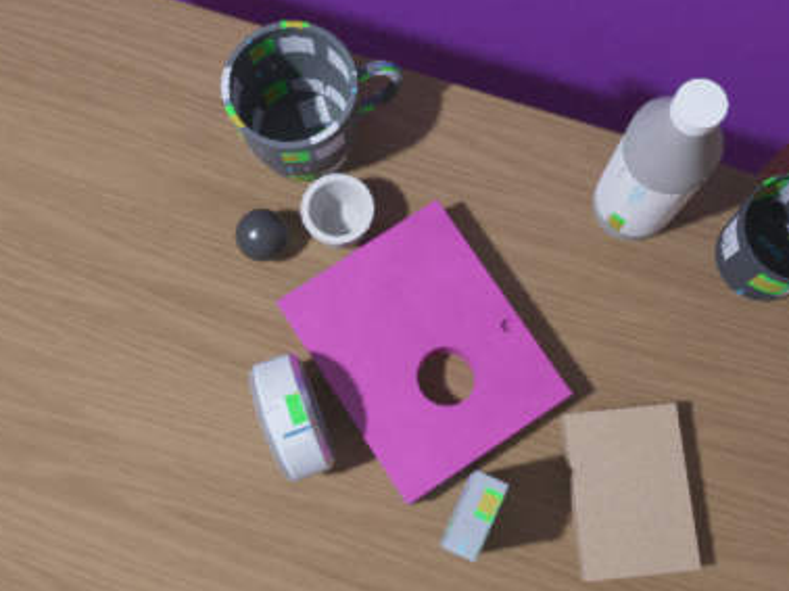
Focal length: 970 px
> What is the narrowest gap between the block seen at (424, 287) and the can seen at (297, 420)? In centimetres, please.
0.8cm.
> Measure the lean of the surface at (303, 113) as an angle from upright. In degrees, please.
90 deg.
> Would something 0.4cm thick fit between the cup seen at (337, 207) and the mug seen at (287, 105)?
Yes.
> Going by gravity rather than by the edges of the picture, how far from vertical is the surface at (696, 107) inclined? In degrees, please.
90 deg.
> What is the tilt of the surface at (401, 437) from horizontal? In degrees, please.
0 deg.
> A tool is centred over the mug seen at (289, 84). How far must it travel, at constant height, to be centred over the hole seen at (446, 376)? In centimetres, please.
22.2cm.
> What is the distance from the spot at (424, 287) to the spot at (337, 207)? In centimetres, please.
10.0cm.
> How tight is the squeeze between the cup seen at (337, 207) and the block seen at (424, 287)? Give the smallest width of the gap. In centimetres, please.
0.7cm.
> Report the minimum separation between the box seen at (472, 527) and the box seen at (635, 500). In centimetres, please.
5.2cm.
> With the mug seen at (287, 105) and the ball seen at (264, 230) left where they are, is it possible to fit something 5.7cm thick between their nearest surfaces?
No.
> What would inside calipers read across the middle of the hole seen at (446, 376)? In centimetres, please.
4.3cm.
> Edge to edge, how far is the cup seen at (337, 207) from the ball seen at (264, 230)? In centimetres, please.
1.5cm.
